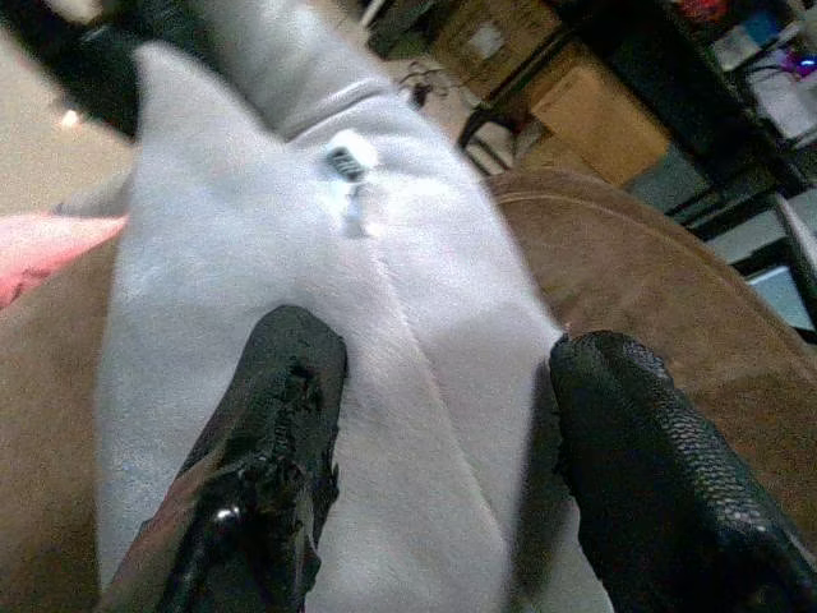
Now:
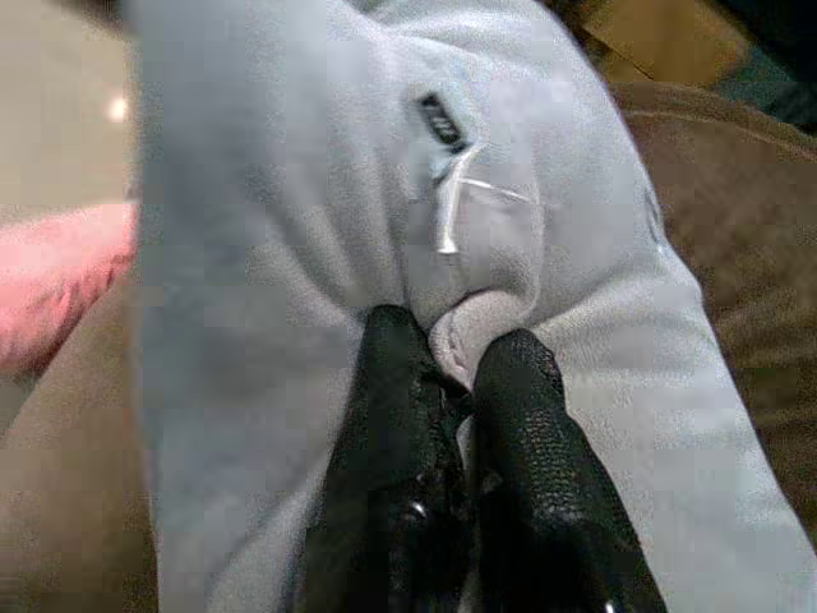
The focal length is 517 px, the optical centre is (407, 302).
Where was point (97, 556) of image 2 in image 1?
out of view
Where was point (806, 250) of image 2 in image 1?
[683, 333]
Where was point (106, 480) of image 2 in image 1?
out of view
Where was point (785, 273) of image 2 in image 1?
[666, 352]
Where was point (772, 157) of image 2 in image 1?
[659, 248]
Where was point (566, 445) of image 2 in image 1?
on the gripper
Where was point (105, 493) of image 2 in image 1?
out of view
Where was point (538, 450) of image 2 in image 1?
on the gripper
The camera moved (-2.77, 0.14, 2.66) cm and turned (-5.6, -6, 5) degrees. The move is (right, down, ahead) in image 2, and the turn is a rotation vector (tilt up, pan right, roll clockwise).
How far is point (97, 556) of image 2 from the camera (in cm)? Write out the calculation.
Same point in image 1: out of view, so can't triangulate
Estimated depth ≈ 31.1 cm
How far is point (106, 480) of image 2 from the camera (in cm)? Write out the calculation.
Same point in image 1: out of view, so can't triangulate
Estimated depth ≈ 33.1 cm
